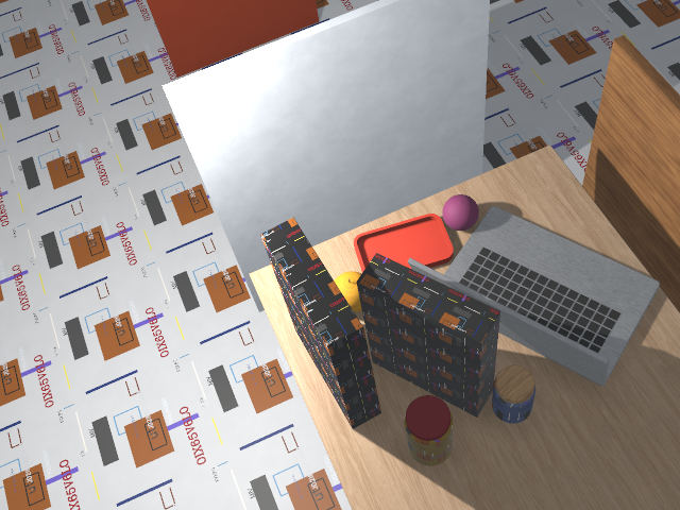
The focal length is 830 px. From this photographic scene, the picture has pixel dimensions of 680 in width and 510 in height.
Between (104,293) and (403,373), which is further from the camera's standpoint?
(104,293)

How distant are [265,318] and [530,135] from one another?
936 mm

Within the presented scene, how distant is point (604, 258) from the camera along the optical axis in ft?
4.78

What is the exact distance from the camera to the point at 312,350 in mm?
1327

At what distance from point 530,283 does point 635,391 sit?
250mm

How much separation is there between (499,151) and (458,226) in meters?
0.95

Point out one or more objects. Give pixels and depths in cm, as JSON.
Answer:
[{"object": "box", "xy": [324, 322], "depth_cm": 111.2}, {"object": "jar", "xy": [513, 394], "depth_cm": 125.6}, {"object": "laptop", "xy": [550, 292], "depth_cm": 143.2}]

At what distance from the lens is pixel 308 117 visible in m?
1.69

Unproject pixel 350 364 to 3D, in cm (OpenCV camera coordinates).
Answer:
(1.4, 15.5, 116.8)

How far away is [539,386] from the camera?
135.9 cm

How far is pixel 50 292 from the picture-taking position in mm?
2307

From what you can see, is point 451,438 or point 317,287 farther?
point 451,438

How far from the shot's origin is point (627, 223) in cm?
169.1

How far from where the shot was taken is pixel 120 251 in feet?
7.72

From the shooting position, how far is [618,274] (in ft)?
4.71

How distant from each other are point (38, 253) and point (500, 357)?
4.993ft

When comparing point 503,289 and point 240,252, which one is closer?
point 503,289

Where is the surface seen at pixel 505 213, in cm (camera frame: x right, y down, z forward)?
(30.6, -7.8, 153.1)
